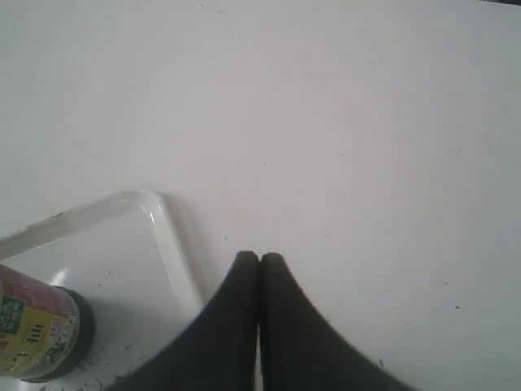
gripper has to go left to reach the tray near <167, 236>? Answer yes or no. yes
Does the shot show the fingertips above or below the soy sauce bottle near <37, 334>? above
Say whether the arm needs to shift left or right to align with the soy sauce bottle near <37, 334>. left
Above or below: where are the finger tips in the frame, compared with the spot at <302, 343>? above
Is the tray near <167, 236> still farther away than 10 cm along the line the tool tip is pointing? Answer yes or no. yes
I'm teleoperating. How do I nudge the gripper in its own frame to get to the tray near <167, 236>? left: 7.6 cm / down: 9.4 cm / forward: 20.4 cm
